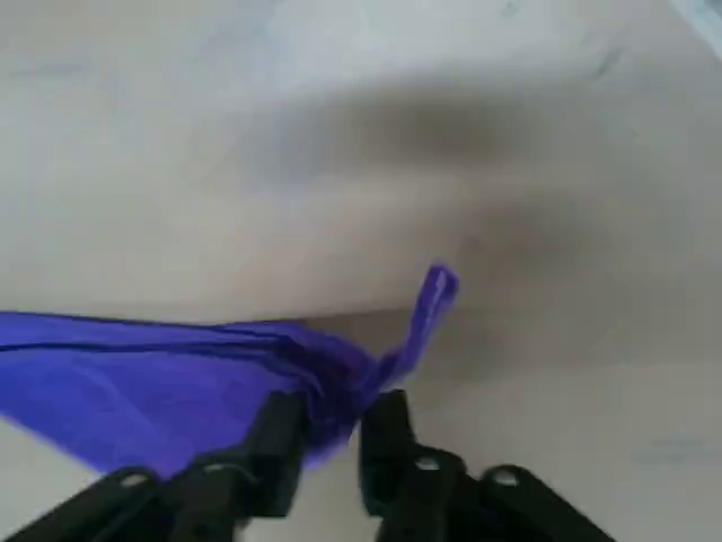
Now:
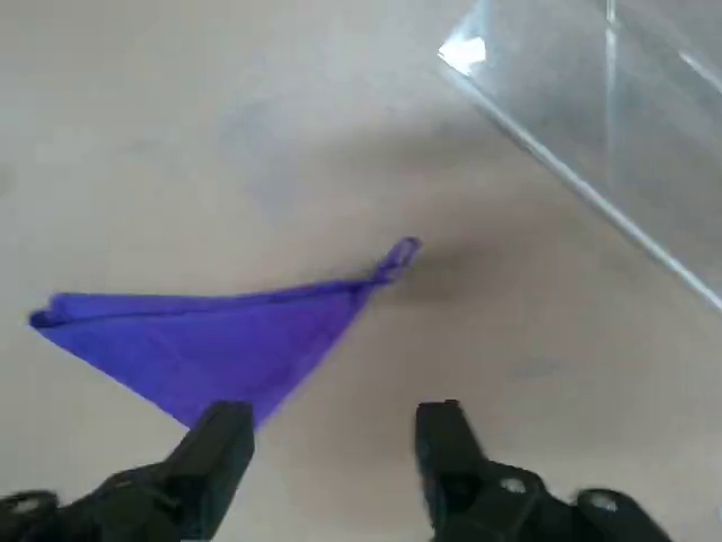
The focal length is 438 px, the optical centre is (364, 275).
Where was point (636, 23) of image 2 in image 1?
out of view
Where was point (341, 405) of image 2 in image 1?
hidden
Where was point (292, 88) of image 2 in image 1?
out of view
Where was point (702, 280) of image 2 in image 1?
out of view
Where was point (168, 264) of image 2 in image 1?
[116, 272]
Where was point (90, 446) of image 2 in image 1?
[15, 515]
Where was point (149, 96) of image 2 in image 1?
out of view
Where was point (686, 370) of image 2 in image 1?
out of view
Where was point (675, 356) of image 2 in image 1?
out of view
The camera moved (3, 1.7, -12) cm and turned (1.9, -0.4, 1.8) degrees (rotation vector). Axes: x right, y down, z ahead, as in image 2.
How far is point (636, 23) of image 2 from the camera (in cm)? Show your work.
Match in image 1: out of view, so can't triangulate
Estimated depth: about 23.8 cm
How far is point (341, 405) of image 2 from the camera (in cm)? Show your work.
Match in image 1: hidden, so can't triangulate
Estimated depth: about 35.9 cm
